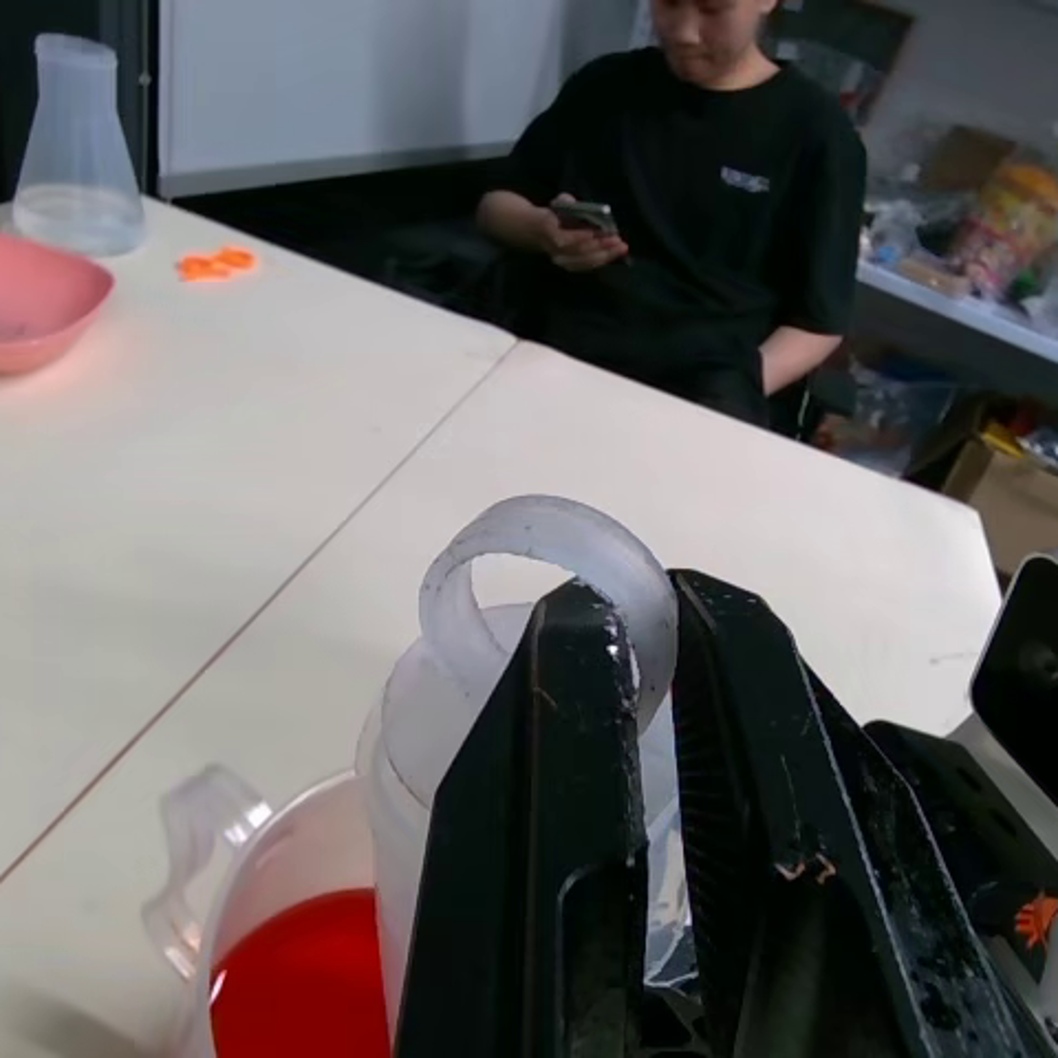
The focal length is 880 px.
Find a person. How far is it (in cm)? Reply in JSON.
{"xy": [704, 197], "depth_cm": 116.0}
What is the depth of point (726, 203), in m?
1.16
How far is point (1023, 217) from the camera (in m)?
1.46
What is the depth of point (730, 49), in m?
1.10
